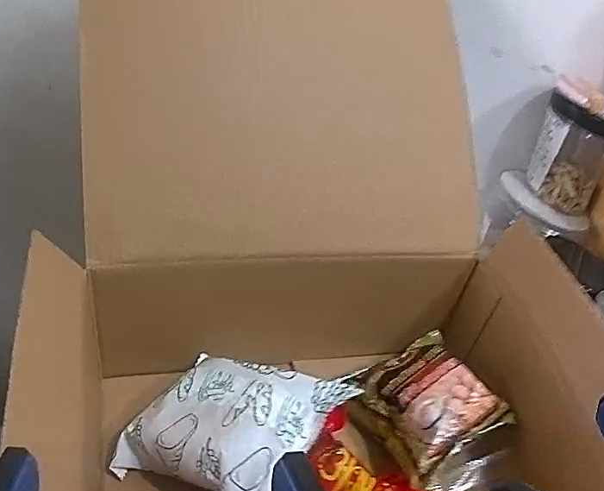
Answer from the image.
What's the depth of the white pack at (223, 429) in this frame, in inches?
Answer: 8.5
What's the depth of the dark cereal bag at (432, 407) in this frame, in inches?
Answer: 10.3
What's the depth of the red pack at (368, 487) in this frame, in inches?
Answer: 9.3
What's the depth of the open cardboard box at (58, 429) in this frame, in inches?
Answer: 6.1
What's the depth of point (319, 72) in this frame, in inches?
Answer: 11.1
What's the depth of point (250, 14) in this frame, in inches?
Answer: 10.7
Can you tell how far point (7, 312) is from the camera, in inches?
Answer: 23.9
